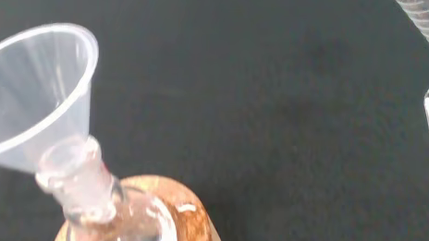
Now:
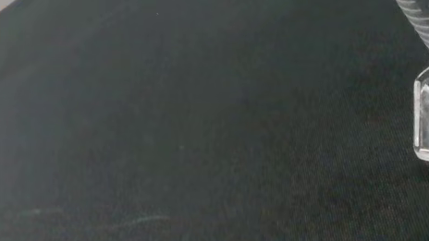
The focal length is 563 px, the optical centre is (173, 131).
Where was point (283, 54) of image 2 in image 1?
[280, 8]
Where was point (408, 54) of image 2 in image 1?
[354, 38]
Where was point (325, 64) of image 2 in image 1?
[305, 26]
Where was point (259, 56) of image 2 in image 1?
[264, 3]
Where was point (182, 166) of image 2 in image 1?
[197, 62]
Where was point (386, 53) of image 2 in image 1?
[342, 33]
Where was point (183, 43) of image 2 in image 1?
out of view
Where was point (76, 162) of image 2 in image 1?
[112, 32]
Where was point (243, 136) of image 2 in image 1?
[242, 55]
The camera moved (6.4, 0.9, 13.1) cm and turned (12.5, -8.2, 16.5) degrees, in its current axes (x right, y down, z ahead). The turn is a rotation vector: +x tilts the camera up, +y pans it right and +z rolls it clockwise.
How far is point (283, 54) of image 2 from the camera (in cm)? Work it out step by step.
Match in image 1: (280, 8)
Lens distortion: small
Without the rotation = (280, 8) rotated by (-12.5, 8.2, -16.5) degrees = (338, 92)
Disparity in x = 338 - 283 = 55 px
Pixels from centre = 338 - 173 = 165 px
Depth = (focal length * move right - pixels from centre * move ahead) / disparity = (563 * 6.4 - 165 * 13.1) / 55 = (3603.2 - 2161.5) / 55 = 1441.7 / 55 = 26.2 cm
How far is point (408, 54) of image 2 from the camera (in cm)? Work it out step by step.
Match in image 1: (354, 38)
Lens distortion: small
Without the rotation = (354, 38) rotated by (-12.5, 8.2, -16.5) degrees = (424, 98)
Disparity in y = 98 - 54 = 44 px
Pixels from centre = 98 - 131 = -33 px
Depth = (focal length * move down - pixels from centre * move ahead) / disparity = (563 * 0.9 - (-33) * 13.1) / 44 = (506.7 - (-432.3)) / 44 = 939 / 44 = 21.3 cm
